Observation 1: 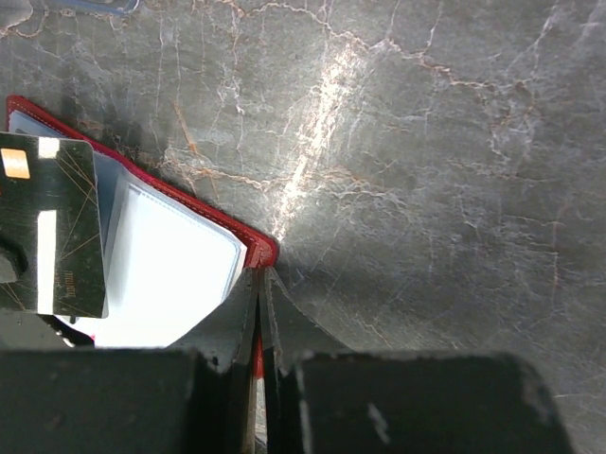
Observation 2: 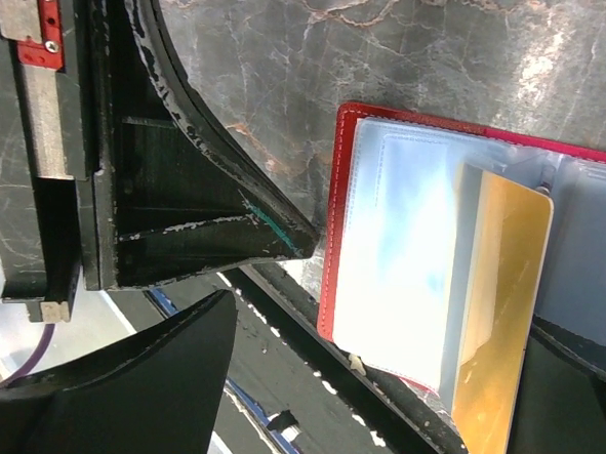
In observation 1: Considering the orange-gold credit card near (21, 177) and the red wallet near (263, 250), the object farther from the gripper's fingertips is the orange-gold credit card.
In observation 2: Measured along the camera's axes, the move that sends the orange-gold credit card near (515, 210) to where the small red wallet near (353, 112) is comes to 1.6 inches to the left, 1.7 inches up and 2.5 inches forward.
